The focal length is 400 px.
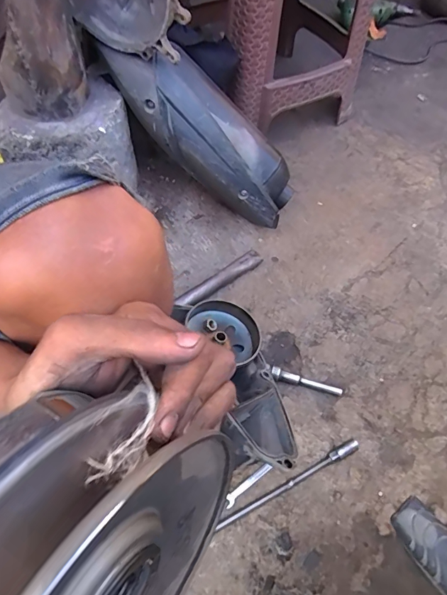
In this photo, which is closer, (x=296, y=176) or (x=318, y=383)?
(x=318, y=383)

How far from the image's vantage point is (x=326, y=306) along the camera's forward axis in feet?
2.27

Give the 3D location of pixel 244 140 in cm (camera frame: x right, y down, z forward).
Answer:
(3.6, -26.8, 68.2)

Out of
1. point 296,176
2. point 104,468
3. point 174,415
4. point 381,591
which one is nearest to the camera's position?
point 104,468

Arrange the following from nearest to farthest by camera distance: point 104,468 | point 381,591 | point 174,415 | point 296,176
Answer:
point 104,468, point 174,415, point 381,591, point 296,176

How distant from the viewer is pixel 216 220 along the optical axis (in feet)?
2.56

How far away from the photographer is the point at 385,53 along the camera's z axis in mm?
1140

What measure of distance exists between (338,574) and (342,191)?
0.68m

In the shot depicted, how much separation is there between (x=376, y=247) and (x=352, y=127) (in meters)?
0.36

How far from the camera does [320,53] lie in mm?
1015

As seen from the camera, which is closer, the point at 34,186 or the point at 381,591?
the point at 34,186

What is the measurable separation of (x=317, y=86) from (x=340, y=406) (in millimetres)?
646

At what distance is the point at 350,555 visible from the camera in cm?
52.0

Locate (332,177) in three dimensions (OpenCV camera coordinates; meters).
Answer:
(0.237, -0.261, 0.867)

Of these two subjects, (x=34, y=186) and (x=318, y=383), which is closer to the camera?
(x=34, y=186)

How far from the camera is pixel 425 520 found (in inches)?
9.90

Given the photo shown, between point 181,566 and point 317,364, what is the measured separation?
47.4 cm

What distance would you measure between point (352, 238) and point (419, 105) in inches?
19.69

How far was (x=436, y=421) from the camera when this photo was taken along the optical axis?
60.6 centimetres

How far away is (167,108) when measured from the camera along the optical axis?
0.62 m

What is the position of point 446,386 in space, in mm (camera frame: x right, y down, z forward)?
(356, 141, 635)

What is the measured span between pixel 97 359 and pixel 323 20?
3.607 feet

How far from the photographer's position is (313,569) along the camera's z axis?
0.51 metres
